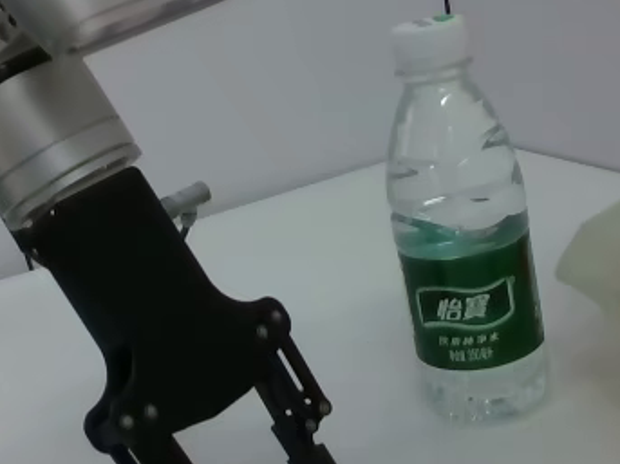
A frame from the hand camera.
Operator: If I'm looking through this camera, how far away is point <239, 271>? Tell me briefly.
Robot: The camera sees point <239, 271> at a depth of 767 millimetres.
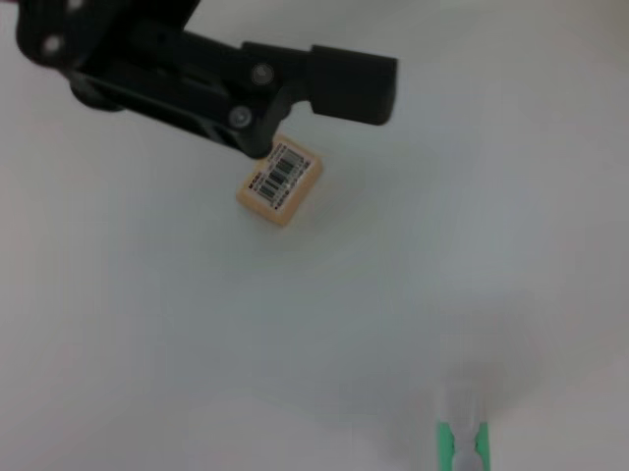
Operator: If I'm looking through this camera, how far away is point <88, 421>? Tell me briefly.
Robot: The camera sees point <88, 421> at a depth of 238 millimetres.
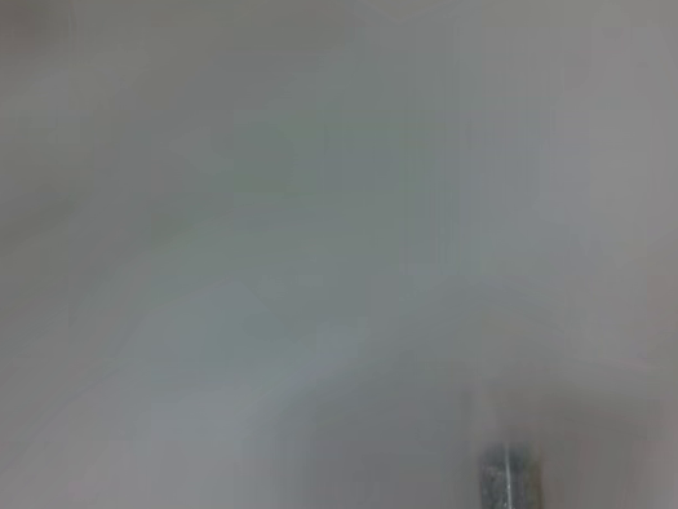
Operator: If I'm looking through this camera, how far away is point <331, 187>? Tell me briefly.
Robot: The camera sees point <331, 187> at a depth of 202 millimetres.
